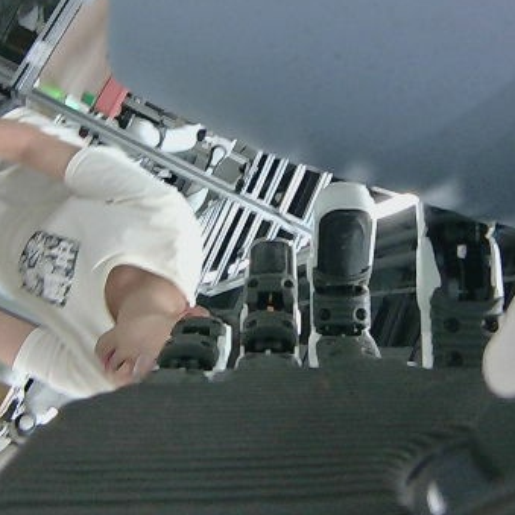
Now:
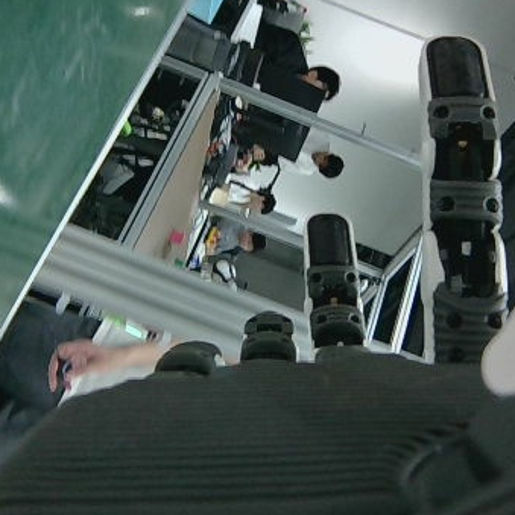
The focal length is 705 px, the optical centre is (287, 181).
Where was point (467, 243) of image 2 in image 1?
moved
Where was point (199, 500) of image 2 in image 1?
on the gripper
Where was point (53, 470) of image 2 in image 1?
on the gripper
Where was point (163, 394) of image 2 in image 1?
on the gripper
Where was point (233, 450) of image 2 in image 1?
on the gripper
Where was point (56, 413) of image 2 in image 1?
on the gripper
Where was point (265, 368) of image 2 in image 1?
on the gripper
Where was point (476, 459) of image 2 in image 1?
on the gripper
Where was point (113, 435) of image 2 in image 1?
on the gripper
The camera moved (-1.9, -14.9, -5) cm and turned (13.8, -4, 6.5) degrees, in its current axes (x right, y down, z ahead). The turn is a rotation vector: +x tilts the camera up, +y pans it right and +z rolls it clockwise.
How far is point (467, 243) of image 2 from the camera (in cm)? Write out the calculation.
Match in image 1: it moved, so can't triangulate
Depth ≈ 18.1 cm
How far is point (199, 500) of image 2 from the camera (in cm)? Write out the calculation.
Match in image 1: it moves with the camera, so can't triangulate
Depth ≈ 8.3 cm
